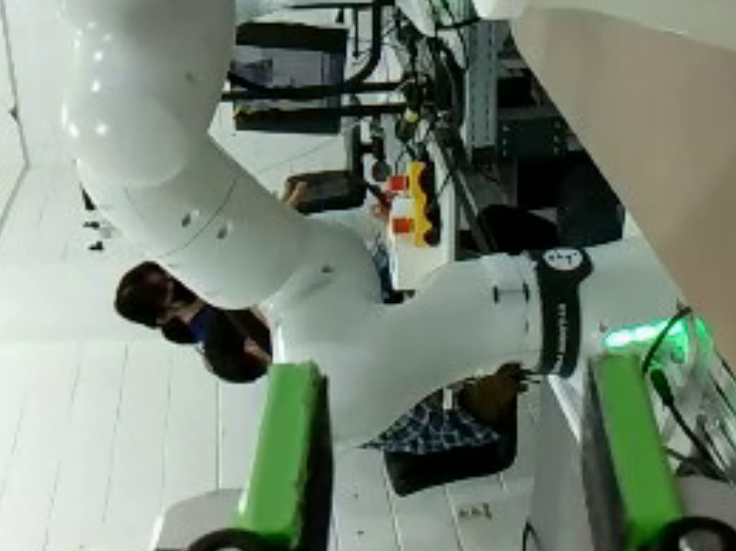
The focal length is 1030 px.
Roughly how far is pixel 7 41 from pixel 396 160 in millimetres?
2334

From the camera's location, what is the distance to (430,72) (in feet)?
7.426

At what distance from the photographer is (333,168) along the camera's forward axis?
4802 mm

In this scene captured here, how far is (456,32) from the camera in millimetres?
1956

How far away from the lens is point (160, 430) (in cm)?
340.1

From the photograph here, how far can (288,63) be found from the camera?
2766 millimetres

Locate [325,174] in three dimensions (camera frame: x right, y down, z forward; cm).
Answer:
(-19.8, -46.2, 473.8)

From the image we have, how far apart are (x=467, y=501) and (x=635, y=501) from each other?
310.7 cm

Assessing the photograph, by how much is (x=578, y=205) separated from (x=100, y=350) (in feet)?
6.516

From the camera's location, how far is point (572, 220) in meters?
2.481

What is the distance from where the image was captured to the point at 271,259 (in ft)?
2.770

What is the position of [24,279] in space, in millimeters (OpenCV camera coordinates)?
(-1388, 39, 4019)

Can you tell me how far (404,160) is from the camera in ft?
8.374

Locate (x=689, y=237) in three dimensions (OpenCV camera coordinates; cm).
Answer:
(20.0, -2.1, 62.3)

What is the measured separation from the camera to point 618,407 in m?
0.134
